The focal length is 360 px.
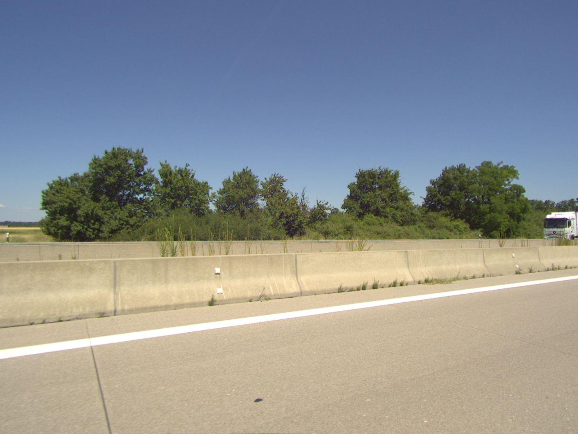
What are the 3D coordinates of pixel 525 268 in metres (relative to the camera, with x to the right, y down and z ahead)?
(7.98, 1.67, 12.46)

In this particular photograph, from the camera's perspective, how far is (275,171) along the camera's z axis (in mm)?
40183

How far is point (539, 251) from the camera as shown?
44.3 feet

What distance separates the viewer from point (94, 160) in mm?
30140

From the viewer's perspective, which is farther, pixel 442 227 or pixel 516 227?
pixel 516 227

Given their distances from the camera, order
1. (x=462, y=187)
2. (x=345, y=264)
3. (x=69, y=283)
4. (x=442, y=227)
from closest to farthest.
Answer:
(x=69, y=283), (x=345, y=264), (x=442, y=227), (x=462, y=187)

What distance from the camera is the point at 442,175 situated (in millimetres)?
61938

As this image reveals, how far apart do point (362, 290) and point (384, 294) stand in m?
0.50

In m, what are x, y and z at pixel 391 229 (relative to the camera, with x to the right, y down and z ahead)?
(12.89, 1.57, 45.95)

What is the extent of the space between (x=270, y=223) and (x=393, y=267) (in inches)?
1100

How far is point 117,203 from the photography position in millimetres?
30789

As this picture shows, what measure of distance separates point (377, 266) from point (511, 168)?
6293cm

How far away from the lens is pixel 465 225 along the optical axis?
5526 centimetres

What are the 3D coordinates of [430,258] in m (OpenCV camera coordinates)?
(3.89, 1.09, 10.00)

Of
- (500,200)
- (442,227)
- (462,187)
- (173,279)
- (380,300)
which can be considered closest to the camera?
(173,279)

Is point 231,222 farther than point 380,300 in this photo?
Yes

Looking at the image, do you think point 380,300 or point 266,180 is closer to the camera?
point 380,300

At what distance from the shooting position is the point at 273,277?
7156 millimetres

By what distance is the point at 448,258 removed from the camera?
10451 millimetres

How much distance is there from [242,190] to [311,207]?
28.2 ft

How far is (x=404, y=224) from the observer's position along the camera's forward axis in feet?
160

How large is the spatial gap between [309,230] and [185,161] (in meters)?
15.3

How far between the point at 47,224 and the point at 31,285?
30.6m
